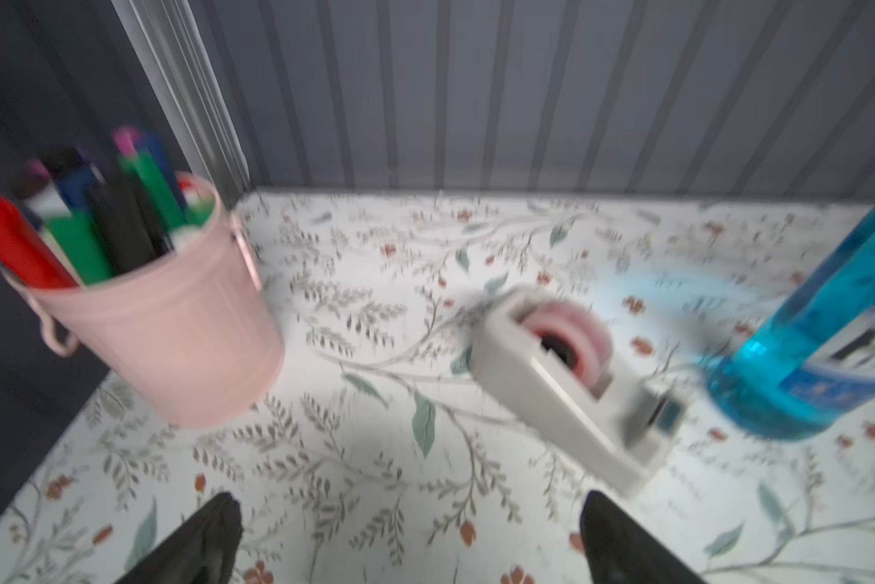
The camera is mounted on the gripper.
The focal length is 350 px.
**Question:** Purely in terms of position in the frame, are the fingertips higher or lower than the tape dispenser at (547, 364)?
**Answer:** Lower.

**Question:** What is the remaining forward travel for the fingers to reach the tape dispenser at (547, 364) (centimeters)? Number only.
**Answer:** 9.8

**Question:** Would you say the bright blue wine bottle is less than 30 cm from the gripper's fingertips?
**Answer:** Yep.

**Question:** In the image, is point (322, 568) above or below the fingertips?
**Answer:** Below.

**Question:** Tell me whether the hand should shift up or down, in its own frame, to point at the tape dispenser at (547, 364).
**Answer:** down

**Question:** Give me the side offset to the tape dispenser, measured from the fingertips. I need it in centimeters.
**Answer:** right by 7.8

